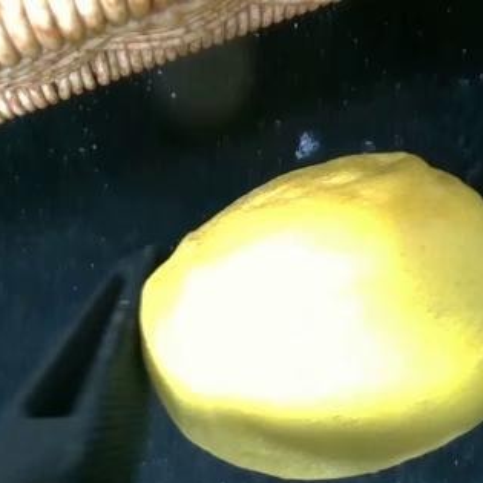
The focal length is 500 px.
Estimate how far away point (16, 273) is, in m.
0.132
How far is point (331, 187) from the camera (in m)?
0.083
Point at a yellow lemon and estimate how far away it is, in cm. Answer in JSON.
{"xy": [336, 304], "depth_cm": 7.6}
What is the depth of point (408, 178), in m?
0.084
